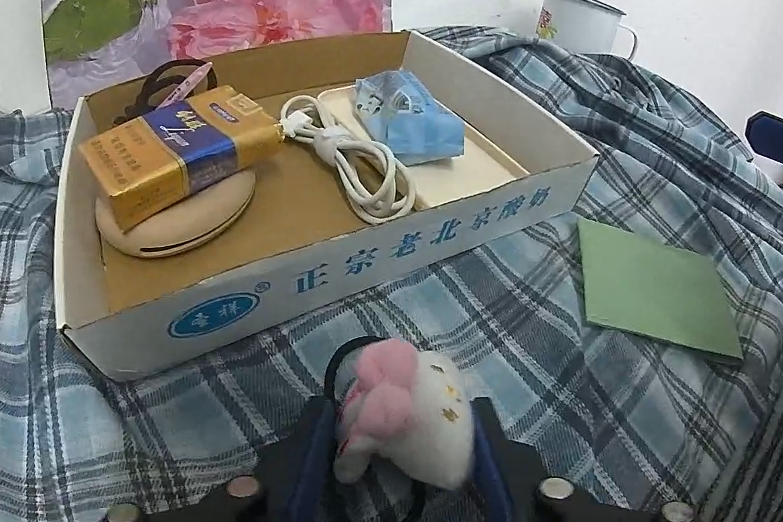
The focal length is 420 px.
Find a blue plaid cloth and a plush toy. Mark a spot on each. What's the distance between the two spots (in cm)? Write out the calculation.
Blue plaid cloth: at (55, 451), depth ≈ 9.5 cm
Plush toy: at (405, 411), depth ≈ 10.1 cm
Offset in the image plane ≈ 11.7 cm
Depth offset = 10.1 - 9.5 = 0.6 cm
Total distance = sqrt(offset in the image plane^2 + depth offset^2) = sqrt(11.7^2 + 0.6^2) = 11.7 cm
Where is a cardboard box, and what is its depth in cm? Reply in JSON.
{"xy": [296, 251], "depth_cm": 12.3}
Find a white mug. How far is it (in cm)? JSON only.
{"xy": [578, 22], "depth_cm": 36.4}
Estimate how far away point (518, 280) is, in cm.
17.8
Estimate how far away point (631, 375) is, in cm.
15.0
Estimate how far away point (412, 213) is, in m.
0.139
